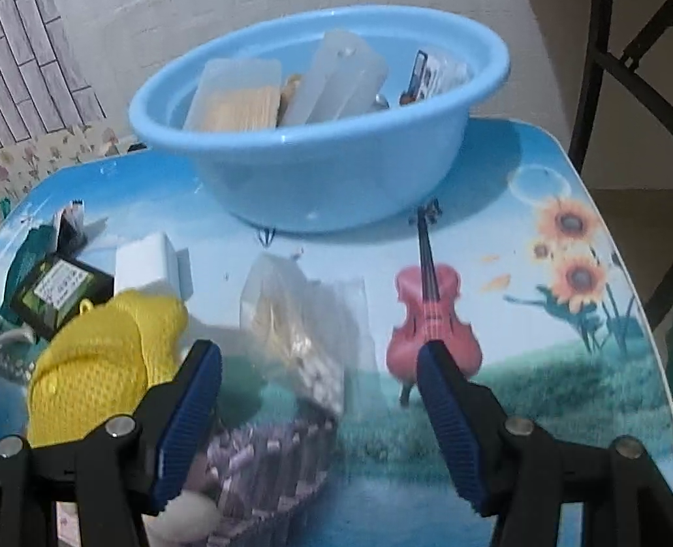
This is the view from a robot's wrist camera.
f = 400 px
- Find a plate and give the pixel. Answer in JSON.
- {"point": null}
- what depth is the spot at pixel <52, 271> at
Measure in mm. Answer in JSON.
- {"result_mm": 234}
